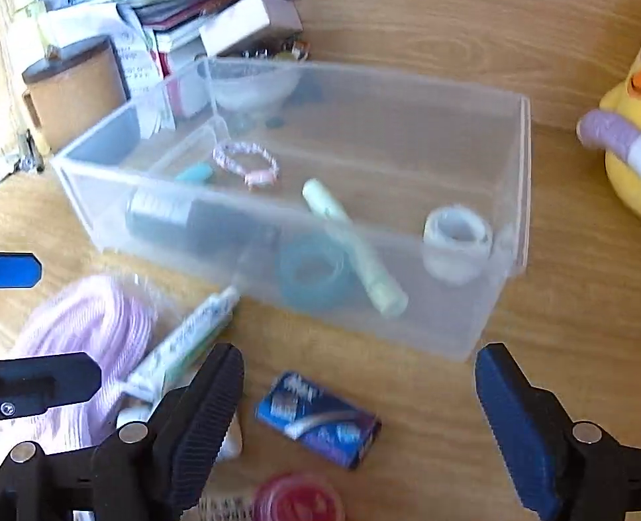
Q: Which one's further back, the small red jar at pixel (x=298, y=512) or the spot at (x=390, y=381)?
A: The spot at (x=390, y=381) lies farther out.
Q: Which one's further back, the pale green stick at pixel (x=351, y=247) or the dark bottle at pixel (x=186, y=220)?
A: The dark bottle lies farther out.
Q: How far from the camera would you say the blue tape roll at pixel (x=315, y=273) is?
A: Estimated at 18.0 centimeters.
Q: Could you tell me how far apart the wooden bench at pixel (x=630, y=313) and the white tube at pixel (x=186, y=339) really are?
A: ~24.3 centimeters
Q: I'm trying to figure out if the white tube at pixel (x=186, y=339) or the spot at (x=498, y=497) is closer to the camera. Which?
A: It looks like the spot at (x=498, y=497) is nearer.
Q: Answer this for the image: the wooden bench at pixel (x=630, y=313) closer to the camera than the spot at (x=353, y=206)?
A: Yes
